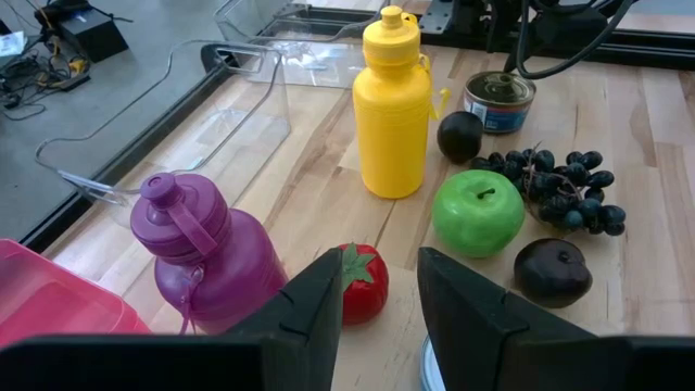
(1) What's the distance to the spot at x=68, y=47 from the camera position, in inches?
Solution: 110.5
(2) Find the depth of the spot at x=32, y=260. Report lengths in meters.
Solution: 0.345
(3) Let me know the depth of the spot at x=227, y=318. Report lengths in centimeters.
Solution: 20.8
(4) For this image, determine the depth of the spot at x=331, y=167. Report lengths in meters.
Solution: 0.445
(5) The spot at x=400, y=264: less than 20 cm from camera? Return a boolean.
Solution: false
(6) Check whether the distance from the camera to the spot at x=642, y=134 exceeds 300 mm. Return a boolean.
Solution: true
